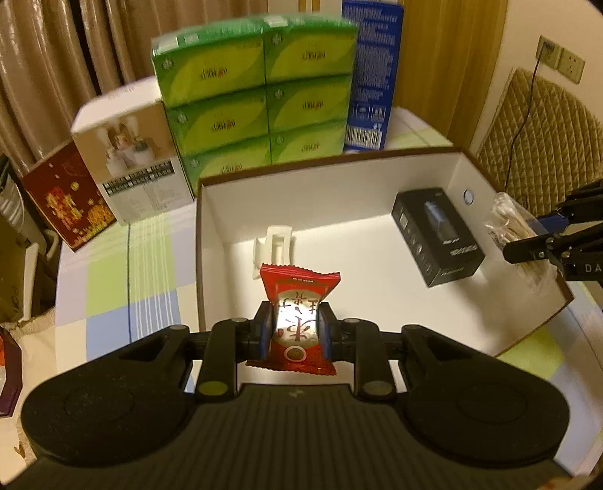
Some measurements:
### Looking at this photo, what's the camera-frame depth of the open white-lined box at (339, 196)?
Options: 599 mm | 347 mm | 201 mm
347 mm

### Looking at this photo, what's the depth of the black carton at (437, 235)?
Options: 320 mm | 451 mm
320 mm

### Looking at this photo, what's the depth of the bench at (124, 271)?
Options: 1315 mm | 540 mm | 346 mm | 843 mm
346 mm

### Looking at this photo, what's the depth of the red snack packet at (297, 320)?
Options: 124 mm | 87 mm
124 mm

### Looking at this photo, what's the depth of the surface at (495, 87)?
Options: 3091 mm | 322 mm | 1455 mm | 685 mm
685 mm

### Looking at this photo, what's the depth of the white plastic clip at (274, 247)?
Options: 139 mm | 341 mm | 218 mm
341 mm

